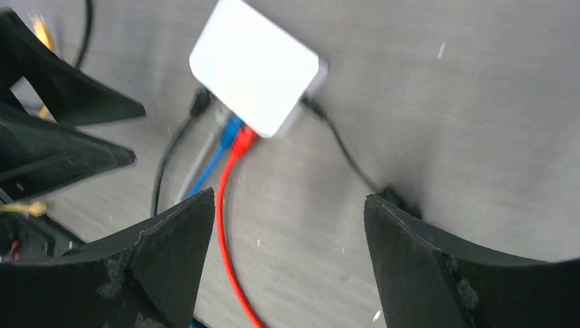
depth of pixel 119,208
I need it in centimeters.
34.0 centimeters

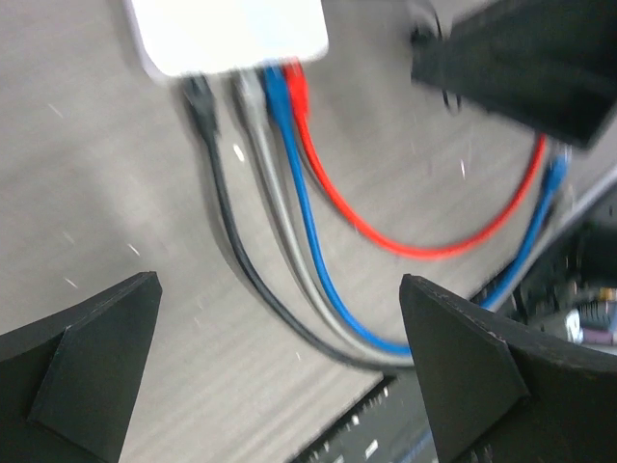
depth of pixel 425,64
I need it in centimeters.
19.3 centimeters

